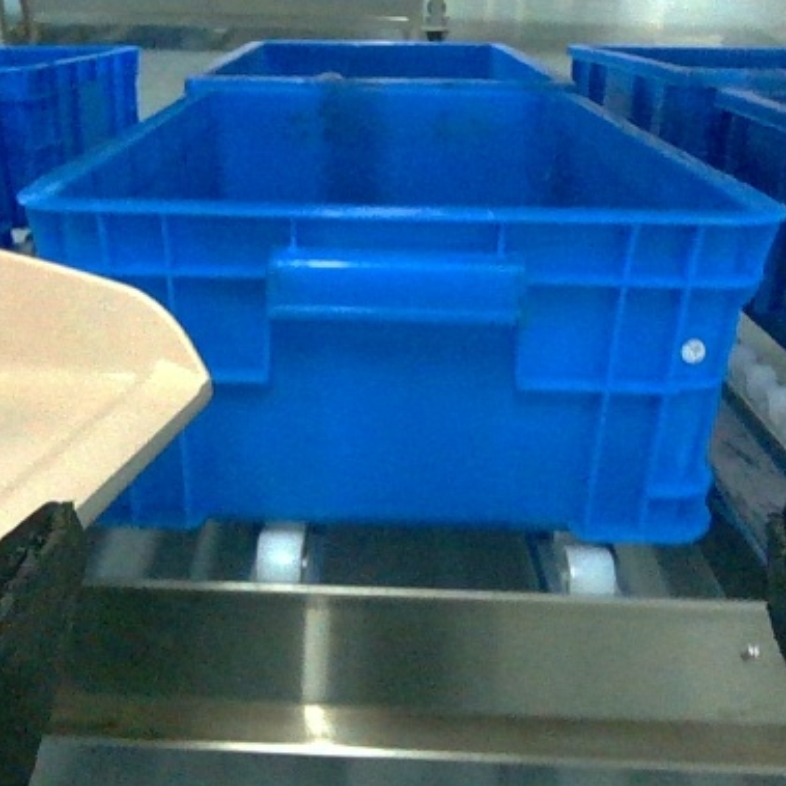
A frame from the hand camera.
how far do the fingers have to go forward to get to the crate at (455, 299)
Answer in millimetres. Around 224 mm.
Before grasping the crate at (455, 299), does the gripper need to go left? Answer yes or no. No.
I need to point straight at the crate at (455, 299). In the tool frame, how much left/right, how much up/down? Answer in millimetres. Right: 34 mm, down: 81 mm.
